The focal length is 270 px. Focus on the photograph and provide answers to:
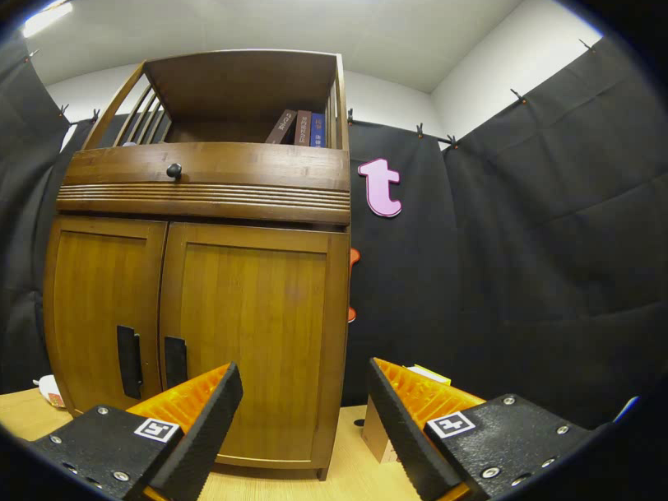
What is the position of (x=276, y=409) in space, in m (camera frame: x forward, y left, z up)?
(0.342, 0.081, -0.291)

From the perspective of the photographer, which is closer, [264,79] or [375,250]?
[264,79]

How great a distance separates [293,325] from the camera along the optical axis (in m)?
0.37

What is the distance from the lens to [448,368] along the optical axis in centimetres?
99.0

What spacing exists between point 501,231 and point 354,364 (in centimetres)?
84.4

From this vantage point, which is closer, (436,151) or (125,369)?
(125,369)

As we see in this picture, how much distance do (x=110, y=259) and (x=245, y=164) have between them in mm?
309

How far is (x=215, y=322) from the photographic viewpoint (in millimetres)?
351

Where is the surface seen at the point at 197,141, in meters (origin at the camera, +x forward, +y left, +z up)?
(0.825, 0.515, 0.478)

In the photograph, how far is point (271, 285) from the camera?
0.38m

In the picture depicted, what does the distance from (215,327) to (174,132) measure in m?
0.92

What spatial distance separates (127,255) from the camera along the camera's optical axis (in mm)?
338

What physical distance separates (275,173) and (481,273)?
98.1 centimetres

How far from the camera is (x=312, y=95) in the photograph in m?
0.72

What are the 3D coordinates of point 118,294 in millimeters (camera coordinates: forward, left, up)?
(323, 354, -91)

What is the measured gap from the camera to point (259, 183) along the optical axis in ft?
1.32

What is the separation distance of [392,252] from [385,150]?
57.6 cm

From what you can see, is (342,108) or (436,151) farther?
(436,151)

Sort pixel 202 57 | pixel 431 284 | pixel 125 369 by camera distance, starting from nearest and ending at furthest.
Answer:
pixel 125 369 → pixel 202 57 → pixel 431 284

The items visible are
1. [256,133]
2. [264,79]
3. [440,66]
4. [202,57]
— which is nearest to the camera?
[202,57]

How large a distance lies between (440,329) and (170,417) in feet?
3.73

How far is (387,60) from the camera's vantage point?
159.4 centimetres

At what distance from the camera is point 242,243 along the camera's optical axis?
14.87 inches
